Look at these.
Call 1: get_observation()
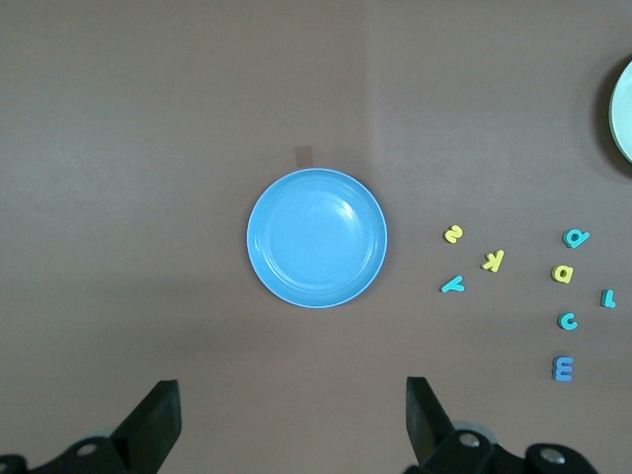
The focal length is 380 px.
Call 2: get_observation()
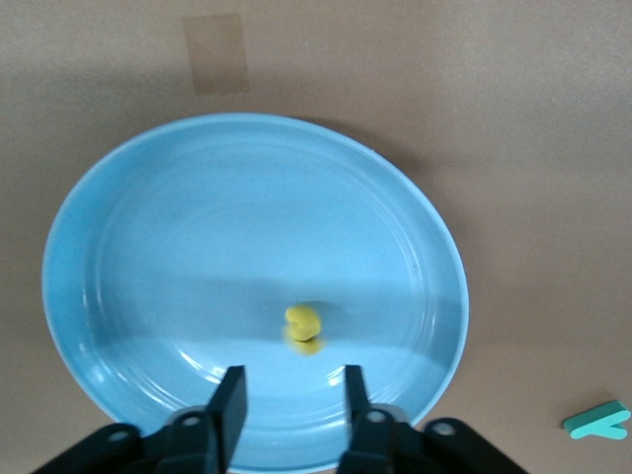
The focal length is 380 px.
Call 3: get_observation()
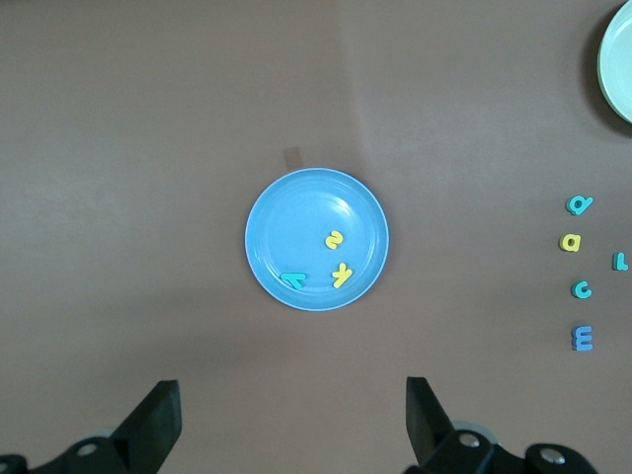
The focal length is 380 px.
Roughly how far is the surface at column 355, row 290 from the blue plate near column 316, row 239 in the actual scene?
approximately 9.0 cm
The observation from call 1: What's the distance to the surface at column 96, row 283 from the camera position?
approximately 56.9 cm
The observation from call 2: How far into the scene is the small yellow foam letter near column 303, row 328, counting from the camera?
approximately 19.7 cm
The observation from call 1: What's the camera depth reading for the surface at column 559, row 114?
approximately 54.9 cm
